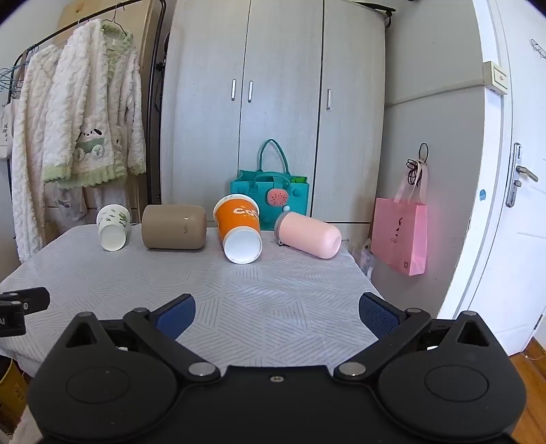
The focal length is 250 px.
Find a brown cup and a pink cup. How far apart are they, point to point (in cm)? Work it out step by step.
Brown cup: at (169, 227), depth ≈ 37.8 cm
Pink cup: at (317, 238), depth ≈ 41.4 cm
Difference in the image plane ≈ 23.7 cm
Depth difference = 41.4 − 37.8 = 3.6 cm
Total distance = √(difference in the image plane² + depth difference²) = √(23.7² + 3.6²) = 24.0 cm
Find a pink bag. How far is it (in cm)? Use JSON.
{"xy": [399, 235], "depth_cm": 89.9}
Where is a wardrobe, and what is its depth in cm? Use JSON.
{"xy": [294, 73], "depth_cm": 95.1}
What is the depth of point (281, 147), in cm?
106.3
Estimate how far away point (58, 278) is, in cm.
27.3
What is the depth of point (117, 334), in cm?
7.4
